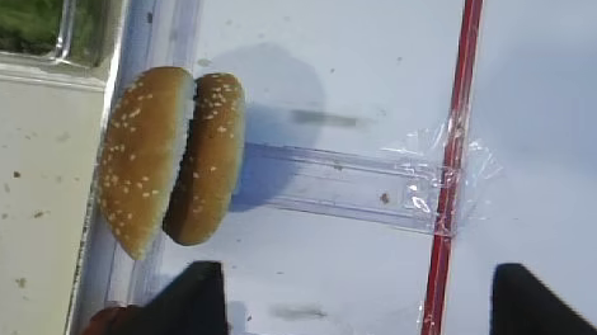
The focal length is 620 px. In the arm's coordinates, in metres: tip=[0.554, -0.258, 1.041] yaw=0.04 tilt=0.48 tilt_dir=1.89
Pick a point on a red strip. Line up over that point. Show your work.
Red strip: pixel (450, 189)
Going straight down, the gripper lands at: (414, 230)
Gap right in the picture ≈ 0.020 m
Gap up in the picture ≈ 0.022 m
Picture right, in the arm's axes = (cos(yaw), sin(yaw)) = (cos(0.04), sin(0.04)) = (0.999, 0.040)
Picture up, in the arm's axes = (-sin(yaw), cos(yaw)) = (-0.040, 0.999)
Move = gap right × picture right + gap up × picture up = 0.020 × (0.999, 0.040) + 0.022 × (-0.040, 0.999) = (0.019, 0.023) m
Goal = tip + move = (0.554, -0.258) + (0.019, 0.023) = (0.573, -0.235) m
Distance to move = √(0.019² + 0.023²) = 0.030 m
Lined up to begin with (within 0.02 m)? 0.030 ≥ 0.02, so no
